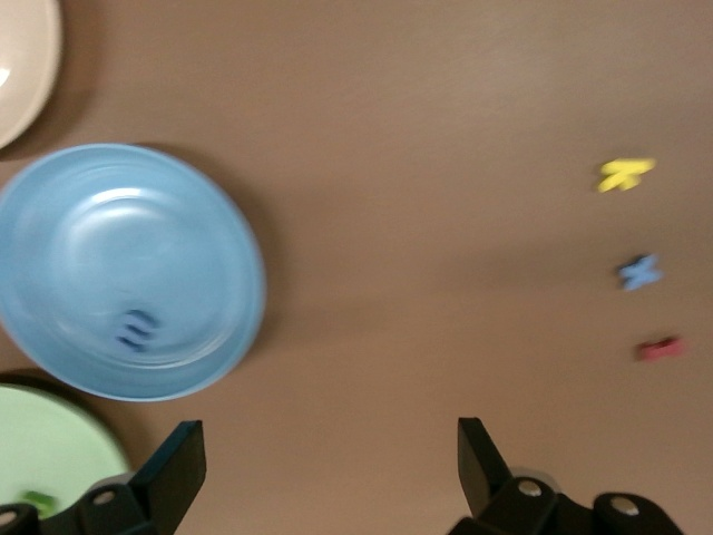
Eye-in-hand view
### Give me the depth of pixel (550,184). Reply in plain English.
The depth is 0.334 m.

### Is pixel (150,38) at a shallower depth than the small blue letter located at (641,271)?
Yes.

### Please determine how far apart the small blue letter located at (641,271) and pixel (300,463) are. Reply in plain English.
I get 0.340 m.

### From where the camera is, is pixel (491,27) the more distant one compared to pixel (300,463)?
No.

